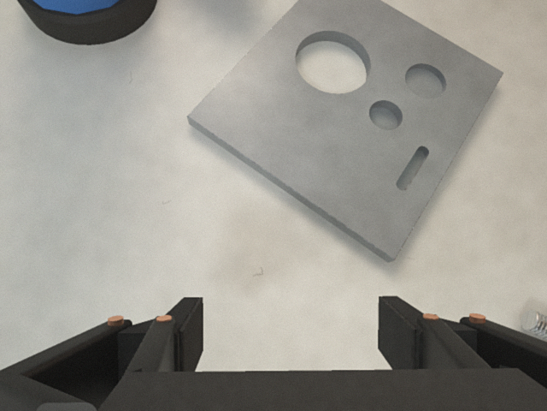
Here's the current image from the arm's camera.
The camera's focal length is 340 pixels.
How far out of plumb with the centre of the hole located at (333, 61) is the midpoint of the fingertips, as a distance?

roughly 7 inches

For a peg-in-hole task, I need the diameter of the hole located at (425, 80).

roughly 1 inch

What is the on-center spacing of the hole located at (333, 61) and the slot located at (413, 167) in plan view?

roughly 4 inches

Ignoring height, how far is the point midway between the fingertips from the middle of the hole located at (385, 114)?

roughly 6 inches

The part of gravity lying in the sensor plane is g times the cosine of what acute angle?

roughly 71 degrees

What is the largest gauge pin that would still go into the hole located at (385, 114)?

roughly 1 inch

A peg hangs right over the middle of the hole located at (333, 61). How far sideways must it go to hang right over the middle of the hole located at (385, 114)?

roughly 2 inches

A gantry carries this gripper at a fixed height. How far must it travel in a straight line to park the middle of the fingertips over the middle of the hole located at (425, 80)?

roughly 7 inches

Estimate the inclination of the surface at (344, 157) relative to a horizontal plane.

roughly 0 degrees

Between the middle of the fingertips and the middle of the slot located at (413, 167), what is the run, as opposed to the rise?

roughly 5 inches

